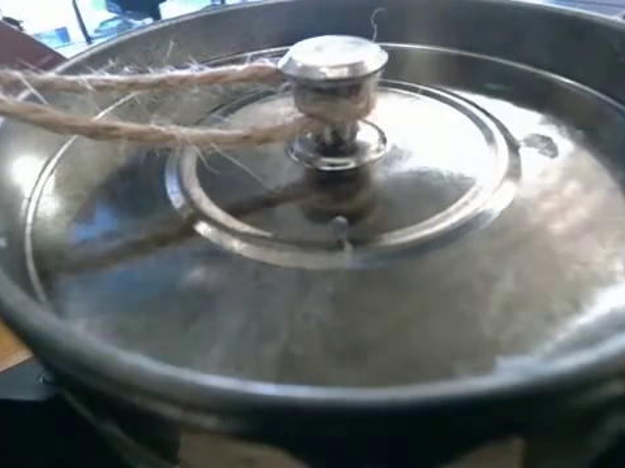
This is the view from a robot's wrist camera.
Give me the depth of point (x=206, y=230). Close to 10.2 cm.
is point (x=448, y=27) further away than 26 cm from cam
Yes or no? no
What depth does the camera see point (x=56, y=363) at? Point (x=56, y=363) sits about 5.8 cm away.
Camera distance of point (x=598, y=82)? Somewhere near 12.4 cm.
